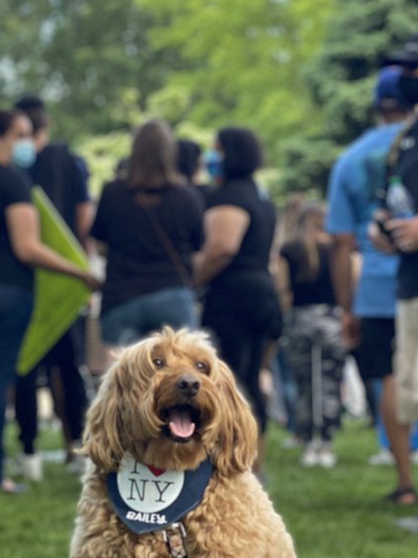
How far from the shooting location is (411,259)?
7.67 metres

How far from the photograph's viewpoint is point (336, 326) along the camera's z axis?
39.5 ft

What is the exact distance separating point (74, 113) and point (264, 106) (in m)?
17.2

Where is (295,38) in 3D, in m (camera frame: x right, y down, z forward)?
(2.58, -7.13, 39.63)

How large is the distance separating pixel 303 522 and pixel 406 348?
127cm

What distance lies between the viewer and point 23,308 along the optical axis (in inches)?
362

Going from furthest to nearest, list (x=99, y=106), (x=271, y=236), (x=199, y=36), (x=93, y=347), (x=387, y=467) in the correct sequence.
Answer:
(x=99, y=106) > (x=199, y=36) > (x=93, y=347) > (x=387, y=467) > (x=271, y=236)

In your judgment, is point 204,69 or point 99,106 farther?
point 99,106

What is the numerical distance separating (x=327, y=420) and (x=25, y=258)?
150 inches

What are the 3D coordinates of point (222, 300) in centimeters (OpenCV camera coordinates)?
(9, 15, 912)

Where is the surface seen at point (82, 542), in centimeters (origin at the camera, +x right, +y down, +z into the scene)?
(-42, 87, 427)

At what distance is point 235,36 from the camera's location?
40.2 meters

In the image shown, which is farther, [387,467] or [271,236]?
[387,467]

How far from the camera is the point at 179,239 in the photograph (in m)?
8.96

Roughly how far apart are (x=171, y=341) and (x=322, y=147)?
27207mm

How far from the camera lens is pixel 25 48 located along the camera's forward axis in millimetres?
54073

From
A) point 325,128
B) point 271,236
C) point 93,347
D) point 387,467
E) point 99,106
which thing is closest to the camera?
point 271,236

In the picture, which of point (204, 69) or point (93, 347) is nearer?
point (93, 347)

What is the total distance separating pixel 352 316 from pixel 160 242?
58.6 inches

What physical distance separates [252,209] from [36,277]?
167 centimetres

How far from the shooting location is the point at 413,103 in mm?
7837

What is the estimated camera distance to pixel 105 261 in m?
9.12

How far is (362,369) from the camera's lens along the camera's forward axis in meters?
9.37
